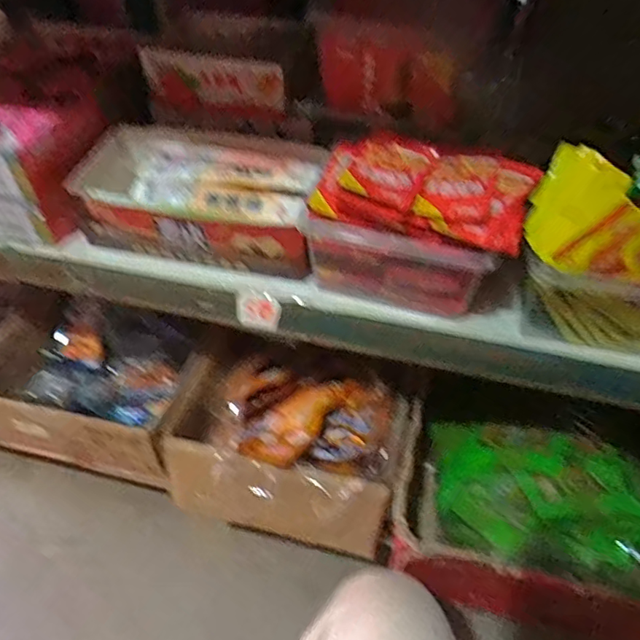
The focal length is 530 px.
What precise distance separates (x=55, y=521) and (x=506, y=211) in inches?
33.06

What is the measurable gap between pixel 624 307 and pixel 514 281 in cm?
10.5

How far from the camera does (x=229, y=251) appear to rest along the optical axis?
0.545 meters

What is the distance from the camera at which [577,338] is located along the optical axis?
0.509 metres

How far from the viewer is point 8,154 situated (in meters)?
0.512

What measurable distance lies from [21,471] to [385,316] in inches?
29.74

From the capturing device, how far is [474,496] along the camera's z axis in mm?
594

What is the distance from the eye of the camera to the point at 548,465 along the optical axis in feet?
1.943

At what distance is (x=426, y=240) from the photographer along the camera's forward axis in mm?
454

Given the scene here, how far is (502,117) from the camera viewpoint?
0.612 metres

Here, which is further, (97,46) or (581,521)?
(97,46)

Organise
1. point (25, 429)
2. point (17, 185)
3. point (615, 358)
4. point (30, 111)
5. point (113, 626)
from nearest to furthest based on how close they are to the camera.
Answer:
point (615, 358) → point (17, 185) → point (30, 111) → point (25, 429) → point (113, 626)

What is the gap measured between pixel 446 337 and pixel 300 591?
1.724 feet

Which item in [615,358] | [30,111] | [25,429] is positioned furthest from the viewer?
[25,429]

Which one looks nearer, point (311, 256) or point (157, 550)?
point (311, 256)

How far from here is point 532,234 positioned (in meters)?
0.457

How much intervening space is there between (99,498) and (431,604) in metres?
0.648

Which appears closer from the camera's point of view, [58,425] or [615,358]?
[615,358]

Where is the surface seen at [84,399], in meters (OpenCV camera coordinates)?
(-0.332, 0.112, 0.742)

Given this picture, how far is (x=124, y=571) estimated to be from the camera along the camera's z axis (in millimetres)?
821

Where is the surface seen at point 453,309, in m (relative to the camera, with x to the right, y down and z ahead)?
(0.133, -0.011, 0.522)

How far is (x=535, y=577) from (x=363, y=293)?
0.325 metres

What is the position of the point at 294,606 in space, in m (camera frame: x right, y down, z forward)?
(-0.039, 0.433, 0.795)
